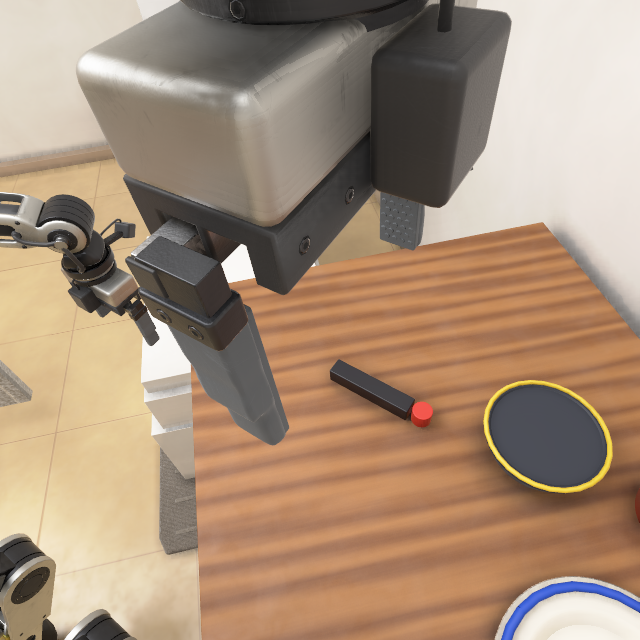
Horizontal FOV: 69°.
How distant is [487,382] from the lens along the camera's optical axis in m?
0.696

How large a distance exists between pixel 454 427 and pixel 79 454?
1317 millimetres

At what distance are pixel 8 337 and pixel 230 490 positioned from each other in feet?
5.443

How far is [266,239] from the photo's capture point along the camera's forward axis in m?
0.097

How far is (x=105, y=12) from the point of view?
7.129ft

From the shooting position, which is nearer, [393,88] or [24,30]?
[393,88]

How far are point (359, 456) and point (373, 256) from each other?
0.397 meters

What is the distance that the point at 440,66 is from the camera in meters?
0.093

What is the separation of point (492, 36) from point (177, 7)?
0.226 ft

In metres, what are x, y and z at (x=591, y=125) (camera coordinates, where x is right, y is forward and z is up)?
(0.455, 0.780, 0.326)

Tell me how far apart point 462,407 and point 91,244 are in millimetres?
571

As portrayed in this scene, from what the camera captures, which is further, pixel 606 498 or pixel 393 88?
pixel 606 498

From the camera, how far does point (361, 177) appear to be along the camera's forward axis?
120 millimetres

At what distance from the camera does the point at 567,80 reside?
814 millimetres

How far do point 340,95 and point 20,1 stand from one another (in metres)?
2.761

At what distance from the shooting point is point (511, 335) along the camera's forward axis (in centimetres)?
74.8

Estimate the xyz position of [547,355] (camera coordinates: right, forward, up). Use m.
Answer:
(0.352, 0.720, -0.055)

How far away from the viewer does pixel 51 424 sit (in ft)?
5.181

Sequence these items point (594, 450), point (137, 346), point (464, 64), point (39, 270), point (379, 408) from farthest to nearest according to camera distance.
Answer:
point (39, 270) > point (137, 346) > point (379, 408) > point (594, 450) > point (464, 64)

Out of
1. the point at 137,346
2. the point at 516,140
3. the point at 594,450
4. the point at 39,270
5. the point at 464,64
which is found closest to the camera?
the point at 464,64

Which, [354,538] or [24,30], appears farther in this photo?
[24,30]

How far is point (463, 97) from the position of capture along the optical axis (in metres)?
0.097

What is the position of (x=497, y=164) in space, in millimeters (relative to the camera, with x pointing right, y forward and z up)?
(419, 1098, 367)
